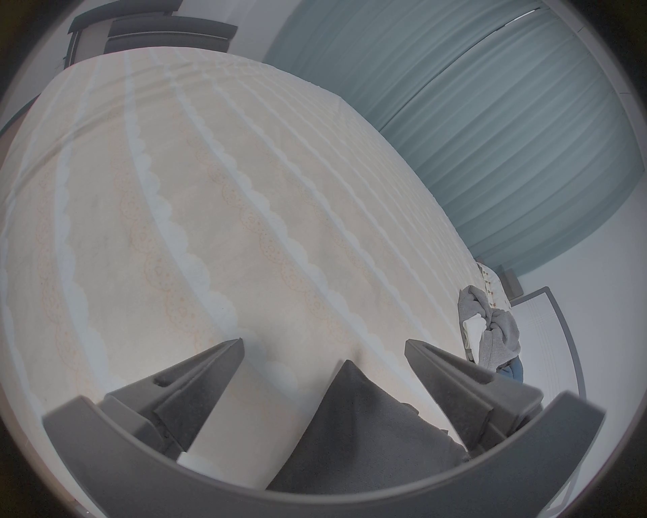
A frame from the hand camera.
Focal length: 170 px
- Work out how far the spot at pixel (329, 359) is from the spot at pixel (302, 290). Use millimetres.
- 57 millimetres
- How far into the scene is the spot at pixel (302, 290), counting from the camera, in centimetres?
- 13.6 centimetres
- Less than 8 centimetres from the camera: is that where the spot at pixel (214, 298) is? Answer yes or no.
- no
